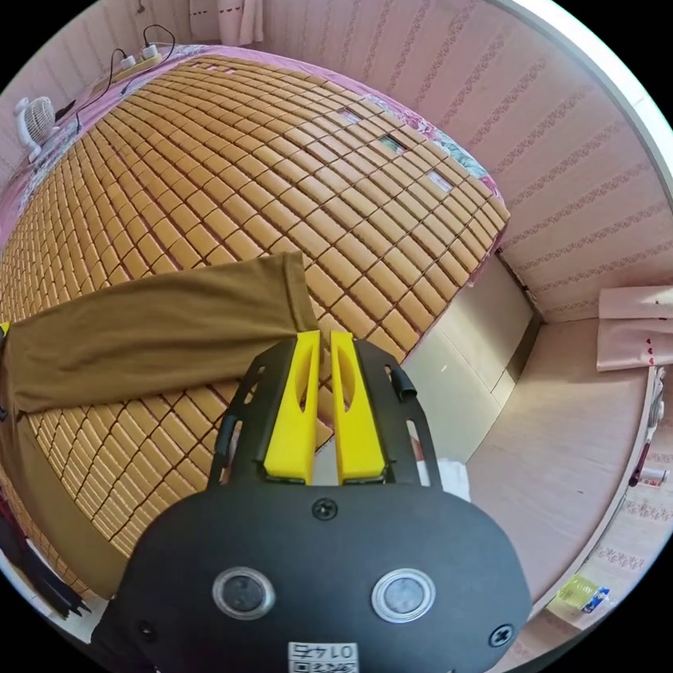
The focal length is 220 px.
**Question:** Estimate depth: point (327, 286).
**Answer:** 172mm

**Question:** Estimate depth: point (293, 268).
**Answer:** 166mm

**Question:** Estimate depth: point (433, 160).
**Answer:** 204mm

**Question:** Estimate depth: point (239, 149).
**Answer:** 173mm

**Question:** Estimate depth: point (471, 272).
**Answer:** 194mm

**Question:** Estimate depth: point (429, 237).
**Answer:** 189mm

